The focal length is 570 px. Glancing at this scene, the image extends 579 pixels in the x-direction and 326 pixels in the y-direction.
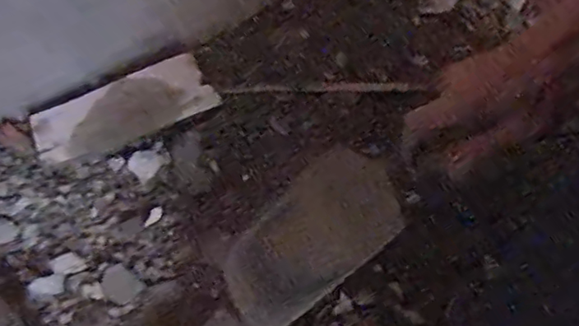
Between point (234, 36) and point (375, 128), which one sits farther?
point (234, 36)

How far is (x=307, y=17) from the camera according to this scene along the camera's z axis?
72.3cm

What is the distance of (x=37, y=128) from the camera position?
0.549 meters

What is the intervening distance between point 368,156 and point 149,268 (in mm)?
231

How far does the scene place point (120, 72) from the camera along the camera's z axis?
63.8 cm

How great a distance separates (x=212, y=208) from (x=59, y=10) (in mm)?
248

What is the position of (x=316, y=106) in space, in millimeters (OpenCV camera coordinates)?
(27, -57, 580)

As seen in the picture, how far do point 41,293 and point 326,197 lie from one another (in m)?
0.264

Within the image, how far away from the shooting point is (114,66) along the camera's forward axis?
635 mm

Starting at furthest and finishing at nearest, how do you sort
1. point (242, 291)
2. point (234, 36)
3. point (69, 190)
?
1. point (234, 36)
2. point (69, 190)
3. point (242, 291)

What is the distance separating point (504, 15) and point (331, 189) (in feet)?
1.128

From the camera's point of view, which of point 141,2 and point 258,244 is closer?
point 258,244

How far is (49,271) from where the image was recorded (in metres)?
0.502

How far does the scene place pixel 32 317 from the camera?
477 mm

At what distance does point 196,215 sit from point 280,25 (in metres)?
0.288

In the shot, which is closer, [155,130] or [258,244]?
[258,244]

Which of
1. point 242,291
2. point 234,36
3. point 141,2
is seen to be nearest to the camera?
point 242,291

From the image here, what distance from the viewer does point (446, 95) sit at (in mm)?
586

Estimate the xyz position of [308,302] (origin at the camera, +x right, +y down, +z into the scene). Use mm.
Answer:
(16, 118, 481)

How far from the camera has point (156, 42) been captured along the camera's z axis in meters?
0.648

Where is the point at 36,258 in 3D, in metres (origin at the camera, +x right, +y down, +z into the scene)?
(-0.226, 0.086, 0.509)

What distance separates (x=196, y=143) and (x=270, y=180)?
0.275ft

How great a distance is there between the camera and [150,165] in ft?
1.831
